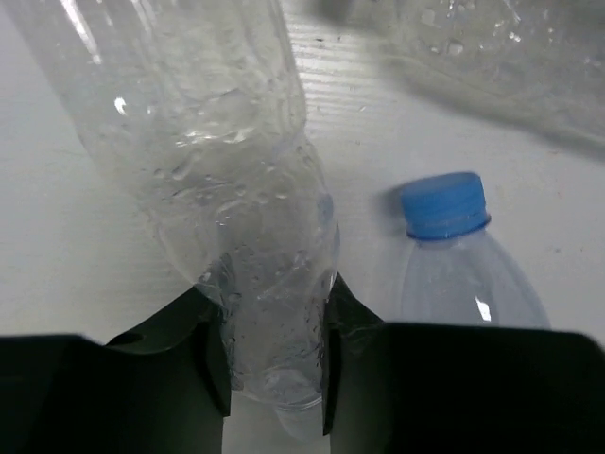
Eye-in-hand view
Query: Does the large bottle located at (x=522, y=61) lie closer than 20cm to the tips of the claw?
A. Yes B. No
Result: A
